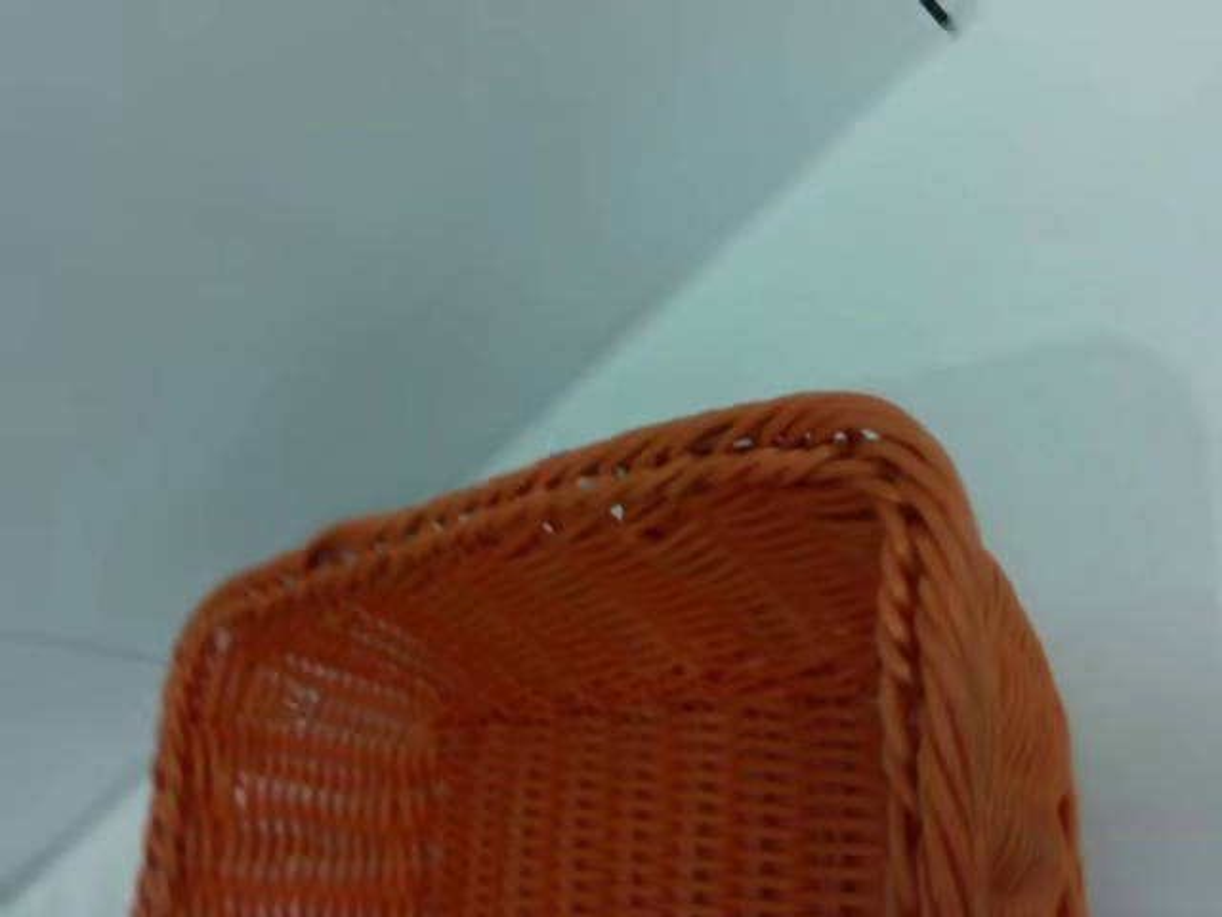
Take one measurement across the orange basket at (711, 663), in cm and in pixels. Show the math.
Actual size: about 24.0 cm
Edge pixels: (176, 656), (1043, 656)
Apparent size = 1043 - 176 = 867 px
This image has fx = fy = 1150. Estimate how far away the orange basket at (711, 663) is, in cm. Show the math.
Distance from the camera = focal length * actual size / apparent size = 1150 * 24.0 / 867 = 31.8 cm
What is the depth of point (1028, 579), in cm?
29.2
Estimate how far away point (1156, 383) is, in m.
0.284
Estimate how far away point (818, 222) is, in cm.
37.3
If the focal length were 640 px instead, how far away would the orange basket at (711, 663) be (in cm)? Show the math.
Distance from the camera = focal length * actual size / apparent size = 640 * 24.0 / 867 = 17.7 cm
